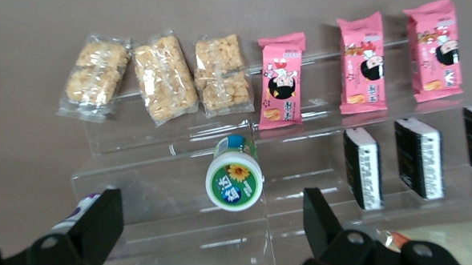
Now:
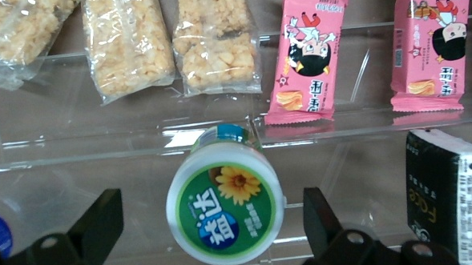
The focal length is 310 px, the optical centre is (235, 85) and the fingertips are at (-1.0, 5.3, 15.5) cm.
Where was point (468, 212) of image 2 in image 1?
[366, 175]
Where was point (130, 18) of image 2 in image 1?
[166, 69]
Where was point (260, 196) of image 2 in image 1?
[250, 177]
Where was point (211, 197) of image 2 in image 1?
[226, 179]
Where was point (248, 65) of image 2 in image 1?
[244, 95]
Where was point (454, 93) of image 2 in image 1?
[378, 100]
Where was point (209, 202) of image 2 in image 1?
[225, 181]
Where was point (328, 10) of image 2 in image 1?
[291, 57]
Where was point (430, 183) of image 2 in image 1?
[350, 161]
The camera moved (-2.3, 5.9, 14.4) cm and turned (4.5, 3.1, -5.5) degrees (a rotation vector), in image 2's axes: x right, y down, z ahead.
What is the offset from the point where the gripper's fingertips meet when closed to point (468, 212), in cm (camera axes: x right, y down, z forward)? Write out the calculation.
Same point in image 1: (366, 175)
Lens distortion: small
Corrected for the turn = (366, 175) rotated by (-4.5, -3.1, 5.5) degrees = (340, 211)
Disparity in x = 340 - 468 = -128 px
Pixels from centre = 340 - 235 = 105 px
Depth = (focal length × move right - pixels from centre × move ahead) / disparity = (310 × (-2.3) - 105 × 14.4) / (-128) = (-713 - 1512) / (-128) = -2225 / (-128) = 17.4 cm
Right of the camera ≈ 13.3 cm
Down from the camera ≈ 7.2 cm
Offset = (right, down, depth) - fingertips = (13.3, 7.2, 17.4) - (-1.0, 5.3, 15.5) = (14.3, 1.9, 1.9) cm
Is that point where the fingertips would close? no
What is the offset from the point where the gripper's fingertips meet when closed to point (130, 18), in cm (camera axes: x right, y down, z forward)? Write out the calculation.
Same point in image 1: (166, 69)
Lens distortion: small
Corrected for the turn = (166, 69) rotated by (-4.5, -3.1, 5.5) degrees = (149, 86)
Disparity in y = 86 - 18 = 68 px
Pixels from centre = 86 - 85 = 1 px
Depth = (focal length × move down - pixels from centre × move ahead) / disparity = (310 × 5.9 - 1 × 14.4) / 68 = (1829 - 14.4) / 68 = 1814.6 / 68 = 26.7 cm
Right of the camera = (x - centre x) × depth / focal length = (130 - 235) × 26.7 / 310 = -9.0 cm
Down from the camera = (y - centre y) × depth / focal length = (18 - 85) × 26.7 / 310 = -5.8 cm
Offset = (right, down, depth) - fingertips = (-9.0, -5.8, 26.7) - (-1.0, 5.3, 15.5) = (-8.0, -11.1, 11.2) cm
Is that point where the fingertips would close? no
